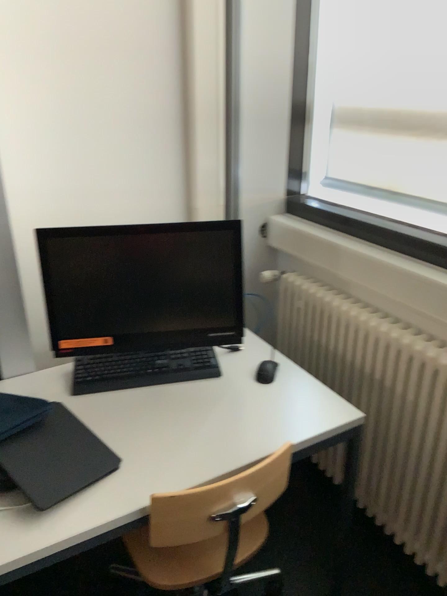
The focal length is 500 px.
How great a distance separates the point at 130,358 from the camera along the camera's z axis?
5.04 ft

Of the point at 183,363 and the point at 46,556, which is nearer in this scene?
the point at 46,556

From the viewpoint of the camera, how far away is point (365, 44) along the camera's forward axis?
2.11m

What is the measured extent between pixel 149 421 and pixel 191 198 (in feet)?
2.99

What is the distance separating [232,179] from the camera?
2.01 metres

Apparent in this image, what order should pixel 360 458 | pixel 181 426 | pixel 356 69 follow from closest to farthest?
pixel 181 426 < pixel 360 458 < pixel 356 69

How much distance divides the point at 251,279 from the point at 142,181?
0.75 m

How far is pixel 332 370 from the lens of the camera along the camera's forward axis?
1829 millimetres

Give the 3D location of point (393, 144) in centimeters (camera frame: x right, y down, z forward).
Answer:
(67, -58, 196)

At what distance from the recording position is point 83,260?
1429 mm

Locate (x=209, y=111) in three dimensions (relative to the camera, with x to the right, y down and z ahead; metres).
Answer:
(-0.05, -0.66, 1.82)

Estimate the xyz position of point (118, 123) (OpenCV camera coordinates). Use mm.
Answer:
(-357, -577, 1711)

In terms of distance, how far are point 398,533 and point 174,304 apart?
110 centimetres

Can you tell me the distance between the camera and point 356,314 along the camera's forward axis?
5.54 ft

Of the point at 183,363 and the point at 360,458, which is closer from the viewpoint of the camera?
the point at 183,363

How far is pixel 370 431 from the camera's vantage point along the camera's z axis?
1.72m

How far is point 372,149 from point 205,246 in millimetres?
931

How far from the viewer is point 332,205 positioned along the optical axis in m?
2.00

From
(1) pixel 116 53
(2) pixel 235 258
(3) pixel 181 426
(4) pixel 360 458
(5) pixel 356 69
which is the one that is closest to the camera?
(3) pixel 181 426

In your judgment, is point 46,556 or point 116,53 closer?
point 46,556

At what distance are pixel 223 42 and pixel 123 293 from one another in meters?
1.00

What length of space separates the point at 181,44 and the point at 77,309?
98 centimetres

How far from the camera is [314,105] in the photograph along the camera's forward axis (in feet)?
7.01
